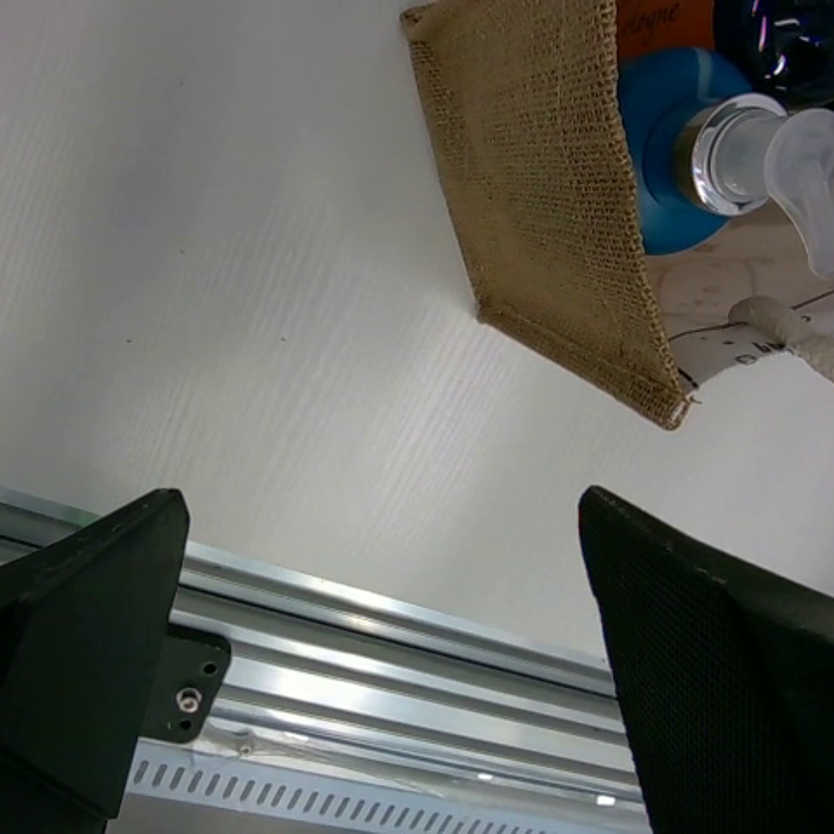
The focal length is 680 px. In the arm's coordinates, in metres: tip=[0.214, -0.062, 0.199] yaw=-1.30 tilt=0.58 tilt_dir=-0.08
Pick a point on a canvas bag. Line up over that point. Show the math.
Canvas bag: at (515, 73)
Where the gripper would land: (293, 335)
Offset right in the image ≈ 0.062 m
Offset up in the image ≈ 0.099 m
Image right, in the arm's axes = (cos(yaw), sin(yaw)) = (cos(-1.30), sin(-1.30)) = (0.267, -0.964)
Image up, in the arm's axes = (-sin(yaw), cos(yaw)) = (0.964, 0.267)
Move = offset right × image right + offset up × image up = 0.062 × (0.267, -0.964) + 0.099 × (0.964, 0.267) = (0.112, -0.033) m
Goal = tip + move = (0.214, -0.062) + (0.112, -0.033) = (0.326, -0.095) m
Distance to move = √(0.112² + (-0.033)²) = 0.117 m
Lined up before moving (within 0.02 m)? 0.117 ≥ 0.02, so no
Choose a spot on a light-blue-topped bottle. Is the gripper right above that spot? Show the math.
Light-blue-topped bottle: at (716, 148)
Where the gripper would land: (293, 335)
Offset right in the image ≈ 0.089 m
Offset up in the image ≈ 0.075 m
Image right, in the arm's axes = (cos(yaw), sin(yaw)) = (cos(-1.30), sin(-1.30)) = (0.267, -0.964)
Image up, in the arm's axes = (-sin(yaw), cos(yaw)) = (0.964, 0.267)
Move = offset right × image right + offset up × image up = 0.089 × (0.267, -0.964) + 0.075 × (0.964, 0.267) = (0.096, -0.066) m
Goal = tip + move = (0.214, -0.062) + (0.096, -0.066) = (0.310, -0.128) m
Distance to move = √(0.096² + (-0.066)²) = 0.116 m
Lined up (within 0.02 m)? 0.116 ≥ 0.02, so no
